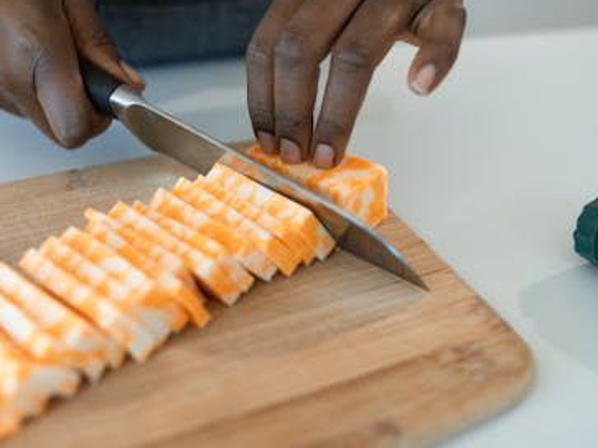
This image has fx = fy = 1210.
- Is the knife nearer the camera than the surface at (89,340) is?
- No.
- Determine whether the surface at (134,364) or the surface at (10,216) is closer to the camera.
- The surface at (134,364).
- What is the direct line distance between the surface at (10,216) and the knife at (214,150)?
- About 4 in.
